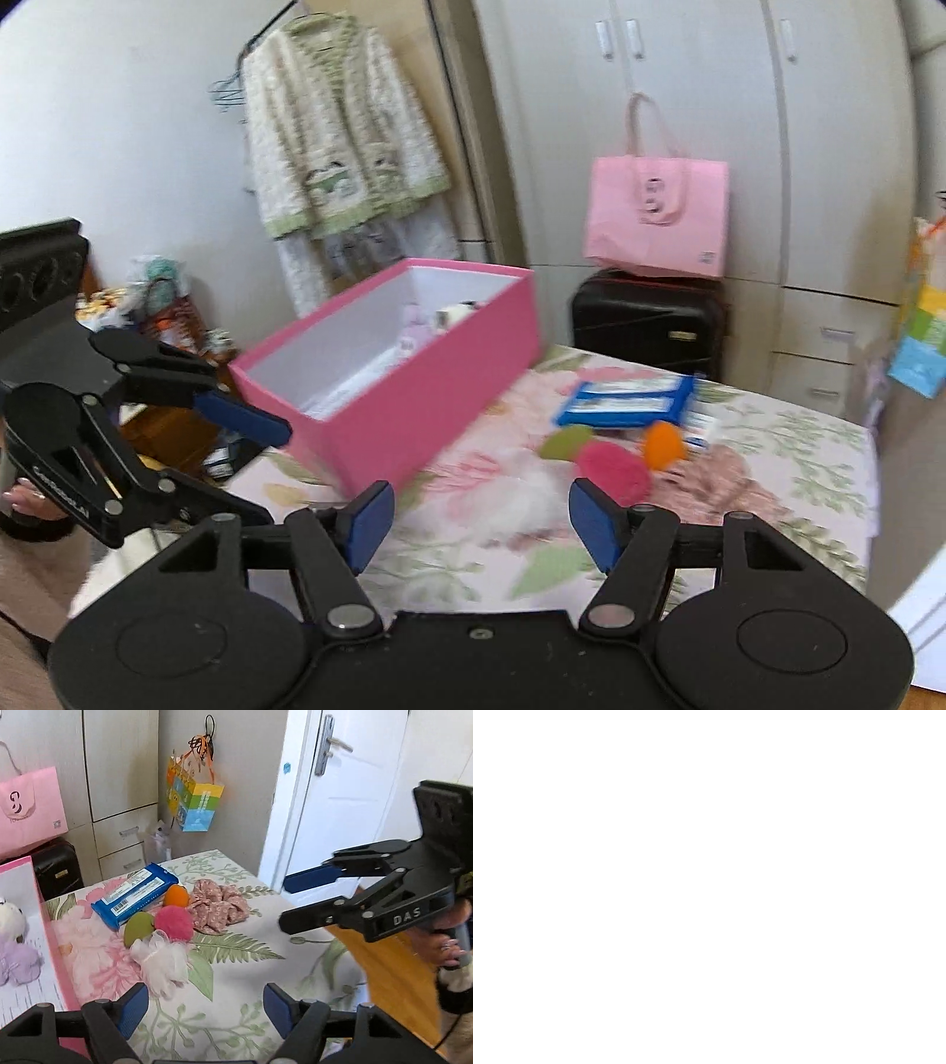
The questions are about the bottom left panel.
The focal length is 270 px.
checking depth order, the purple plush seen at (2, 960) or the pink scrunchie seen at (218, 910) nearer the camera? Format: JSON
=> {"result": "purple plush"}
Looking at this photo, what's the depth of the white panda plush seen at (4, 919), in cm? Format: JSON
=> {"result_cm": 29.9}
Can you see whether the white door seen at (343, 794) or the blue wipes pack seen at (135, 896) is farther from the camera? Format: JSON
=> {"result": "white door"}
